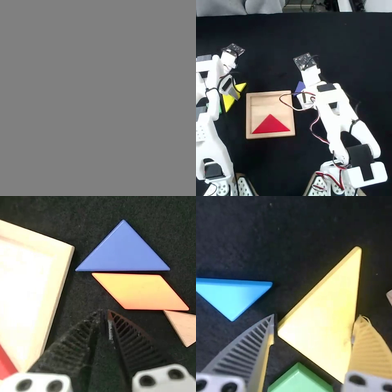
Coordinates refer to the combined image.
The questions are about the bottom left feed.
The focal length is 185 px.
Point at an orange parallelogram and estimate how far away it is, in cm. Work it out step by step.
Pixel: (139, 292)
Endpoints: (139, 309), (141, 274)
Span in the image = sqrt((141 - 139)^2 + (309 - 274)^2) = 35 px
Actual span: about 2.6 cm
Distance = focal length * actual span / span in the image = 185 * 2.6 / 35 = 13.7 cm
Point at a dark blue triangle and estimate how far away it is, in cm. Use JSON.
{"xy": [123, 251], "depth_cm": 13.0}
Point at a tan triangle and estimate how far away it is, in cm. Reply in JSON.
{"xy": [192, 326], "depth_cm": 14.2}
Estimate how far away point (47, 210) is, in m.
0.13
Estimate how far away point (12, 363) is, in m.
0.14
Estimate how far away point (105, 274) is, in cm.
13.1
